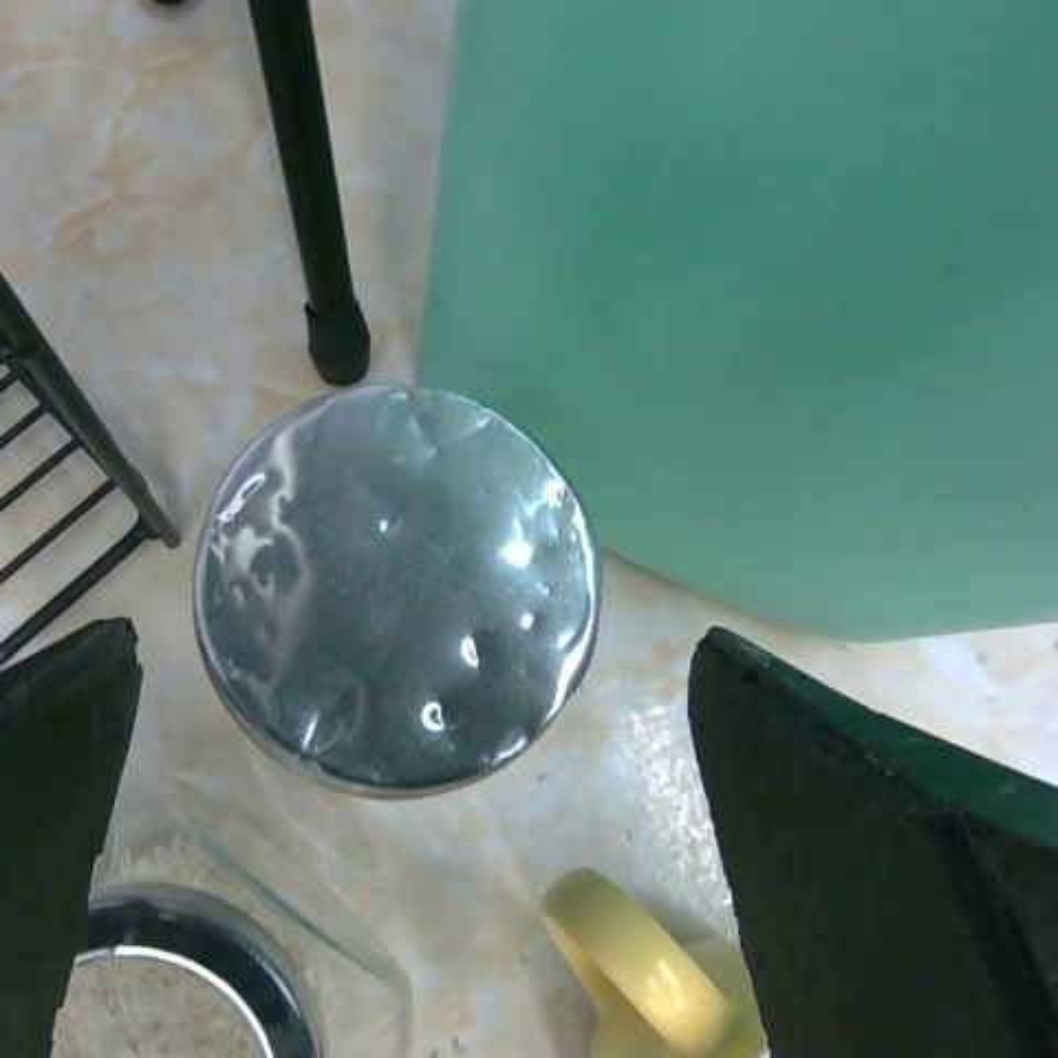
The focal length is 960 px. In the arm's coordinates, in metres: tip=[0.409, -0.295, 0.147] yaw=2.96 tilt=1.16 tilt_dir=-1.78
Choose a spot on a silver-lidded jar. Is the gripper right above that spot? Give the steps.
Silver-lidded jar: at (397, 585)
Where the gripper would land: (403, 652)
Gap right in the picture ≈ -0.003 m
Gap up in the picture ≈ 0.006 m
Picture right, in the arm's axes = (cos(yaw), sin(yaw)) = (cos(2.96), sin(2.96)) = (-0.984, 0.181)
Picture up, in the arm's axes = (-sin(yaw), cos(yaw)) = (-0.181, -0.984)
Move = gap right × picture right + gap up × picture up = -0.003 × (-0.984, 0.181) + 0.006 × (-0.181, -0.984) = (0.002, -0.006) m
New position = tip + move = (0.409, -0.295) + (0.002, -0.006) = (0.411, -0.301) m
Length of the move = √(0.002² + (-0.006)²) = 0.006 m
Lined up (within 0.02 m)? 0.006 < 0.02, so yes
